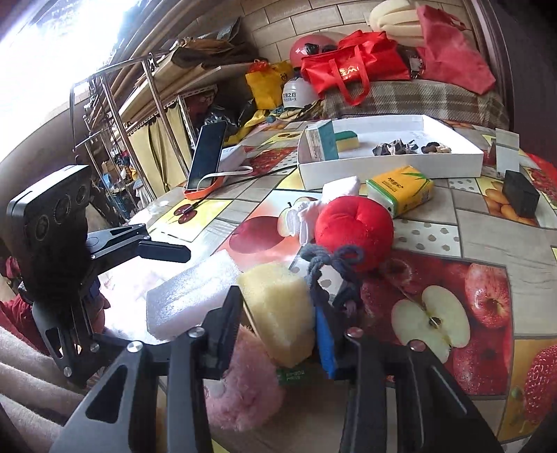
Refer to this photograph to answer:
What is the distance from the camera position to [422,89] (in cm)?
46.4

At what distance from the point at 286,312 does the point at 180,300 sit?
9.3 centimetres

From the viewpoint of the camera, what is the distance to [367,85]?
1.756ft

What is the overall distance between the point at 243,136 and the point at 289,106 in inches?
13.68

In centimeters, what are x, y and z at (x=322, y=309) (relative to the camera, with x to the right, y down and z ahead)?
(2.2, 3.5, 9.6)

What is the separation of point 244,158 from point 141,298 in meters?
0.41

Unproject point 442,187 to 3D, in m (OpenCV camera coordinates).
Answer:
(0.226, -0.066, 0.222)

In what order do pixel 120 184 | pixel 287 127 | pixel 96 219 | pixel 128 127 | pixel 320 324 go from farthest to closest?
pixel 120 184 → pixel 128 127 → pixel 96 219 → pixel 287 127 → pixel 320 324

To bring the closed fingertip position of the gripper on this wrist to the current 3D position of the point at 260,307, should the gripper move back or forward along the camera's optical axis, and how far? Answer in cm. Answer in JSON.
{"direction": "back", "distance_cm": 2.5}

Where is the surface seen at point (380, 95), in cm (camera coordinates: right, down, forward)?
(37.2, -50.2, 57.7)

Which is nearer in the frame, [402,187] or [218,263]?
[218,263]

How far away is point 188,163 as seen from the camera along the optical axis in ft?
3.79

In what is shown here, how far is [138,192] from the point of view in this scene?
209.6cm

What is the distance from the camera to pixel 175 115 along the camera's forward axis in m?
1.00

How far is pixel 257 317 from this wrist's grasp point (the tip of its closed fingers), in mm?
27

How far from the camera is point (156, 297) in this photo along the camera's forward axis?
0.517 ft

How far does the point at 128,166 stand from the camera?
7.504ft

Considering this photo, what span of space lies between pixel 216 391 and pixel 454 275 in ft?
0.64

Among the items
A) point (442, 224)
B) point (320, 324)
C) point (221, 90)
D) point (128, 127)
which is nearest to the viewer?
point (320, 324)

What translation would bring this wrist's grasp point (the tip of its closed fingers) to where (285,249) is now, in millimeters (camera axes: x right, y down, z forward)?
(9, -23, 93)

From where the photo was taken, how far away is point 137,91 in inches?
32.23

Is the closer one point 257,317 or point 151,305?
point 257,317

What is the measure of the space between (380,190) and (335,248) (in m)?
0.11

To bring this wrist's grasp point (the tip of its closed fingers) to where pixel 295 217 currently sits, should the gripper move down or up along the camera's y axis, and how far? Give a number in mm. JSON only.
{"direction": "up", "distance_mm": 54}

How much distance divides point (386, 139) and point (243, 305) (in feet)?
1.44

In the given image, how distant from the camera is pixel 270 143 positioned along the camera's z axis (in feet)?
1.89

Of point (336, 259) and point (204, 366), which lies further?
point (336, 259)
